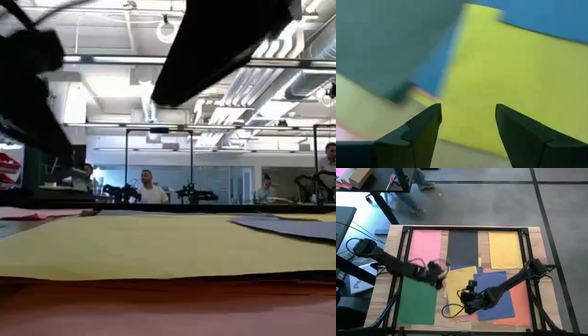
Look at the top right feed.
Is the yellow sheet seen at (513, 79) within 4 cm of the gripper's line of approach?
Nope.
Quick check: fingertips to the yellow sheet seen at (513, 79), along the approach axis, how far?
Around 10.4 cm.
